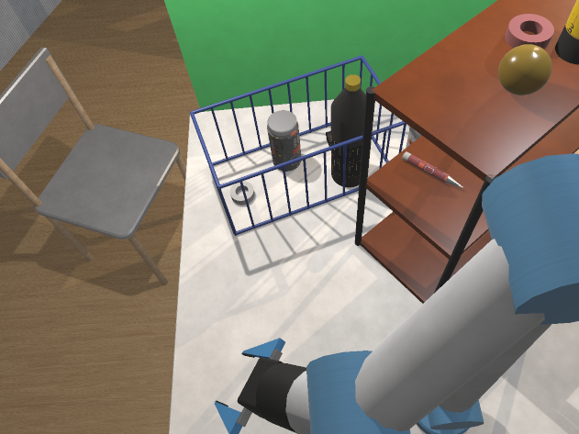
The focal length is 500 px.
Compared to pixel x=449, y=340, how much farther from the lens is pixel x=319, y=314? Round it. 27 inches
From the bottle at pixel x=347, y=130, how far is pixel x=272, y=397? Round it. 26 inches
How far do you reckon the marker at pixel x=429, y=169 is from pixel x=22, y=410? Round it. 72 inches
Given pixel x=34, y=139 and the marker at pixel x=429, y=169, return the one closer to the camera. the marker at pixel x=429, y=169
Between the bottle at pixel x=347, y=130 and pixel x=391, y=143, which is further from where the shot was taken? pixel x=391, y=143
